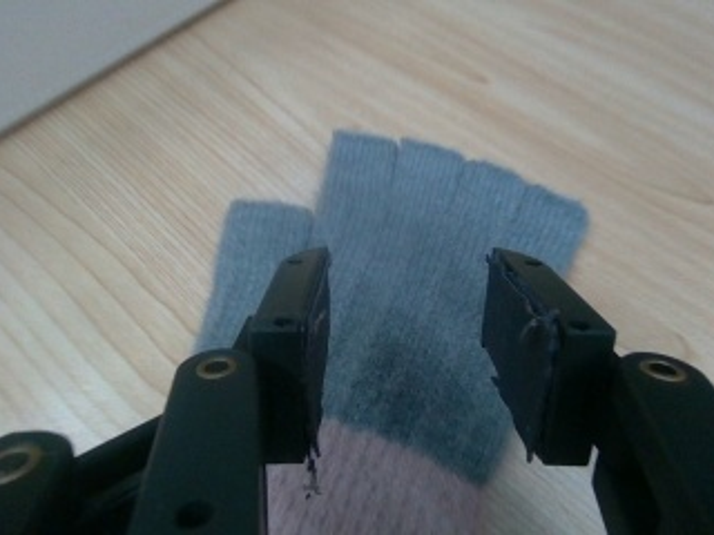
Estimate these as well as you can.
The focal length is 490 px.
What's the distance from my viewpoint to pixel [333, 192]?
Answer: about 17.3 cm
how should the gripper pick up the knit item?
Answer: pinch a fold of the fabric gently, then lift
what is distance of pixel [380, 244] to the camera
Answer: about 16.0 cm
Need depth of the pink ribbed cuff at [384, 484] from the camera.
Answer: about 12.4 cm
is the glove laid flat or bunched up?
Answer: laid flat
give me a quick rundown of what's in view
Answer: A knit glove with short, cut-off-style fingers lies on a light wood-grain surface, mostly blue-grey with a pinkish section at the bottom. Two black gripper jaws with brass-colored fittings reach in from the lower left and right. Part of a plain grey object or surface shows in the top left corner.
